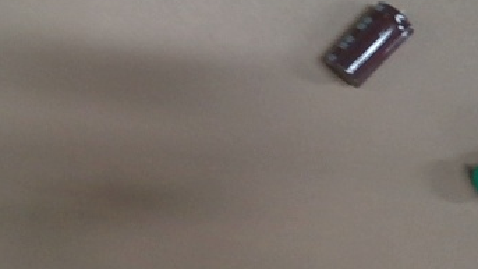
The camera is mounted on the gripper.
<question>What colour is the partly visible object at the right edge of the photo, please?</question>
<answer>The object at the right edge is green.</answer>
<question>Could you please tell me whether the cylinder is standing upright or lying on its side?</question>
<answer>The cylinder is lying on its side.</answer>
<question>How long is the maroon cylinder seen at (367, 43) please?</question>
<answer>5.5 cm</answer>
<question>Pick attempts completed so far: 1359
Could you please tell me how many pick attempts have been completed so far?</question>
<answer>1359 pick attempts</answer>
<question>Planning a pinch grasp on the maroon cylinder seen at (367, 43): how wide is it?</question>
<answer>3.2 cm</answer>
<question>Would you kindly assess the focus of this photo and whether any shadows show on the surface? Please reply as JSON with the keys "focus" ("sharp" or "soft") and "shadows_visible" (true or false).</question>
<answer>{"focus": "soft", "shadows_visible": true}</answer>
